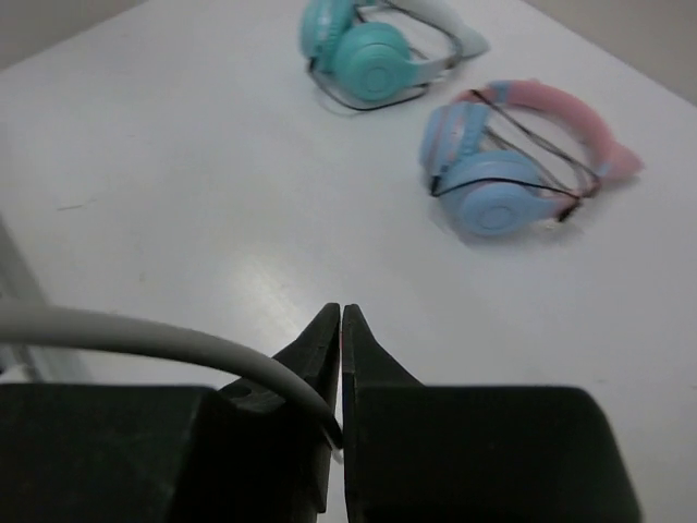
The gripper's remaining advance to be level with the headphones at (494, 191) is 8.1 inches.
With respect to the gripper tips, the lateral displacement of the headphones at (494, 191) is 4.9 inches to the right.
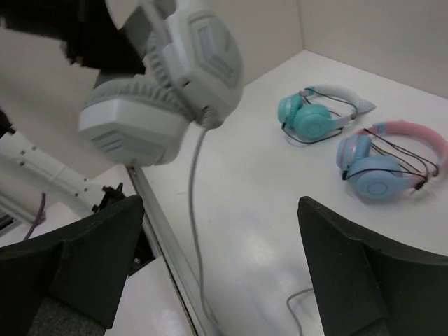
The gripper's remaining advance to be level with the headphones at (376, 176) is 8.5 inches.
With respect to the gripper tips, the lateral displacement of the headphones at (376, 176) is 10.4 inches to the right.
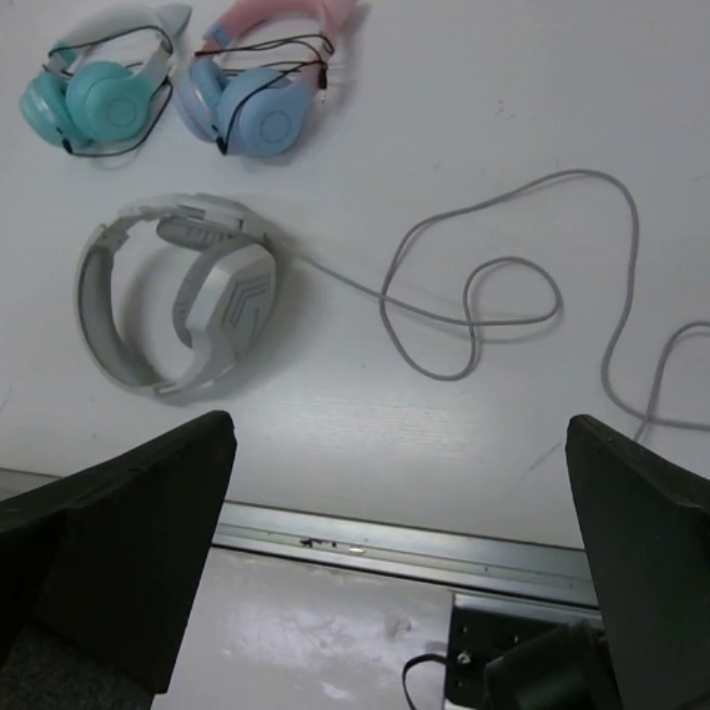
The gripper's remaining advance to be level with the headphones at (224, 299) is 10.7 inches.
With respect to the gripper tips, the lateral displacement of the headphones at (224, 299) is 6.4 inches to the left.
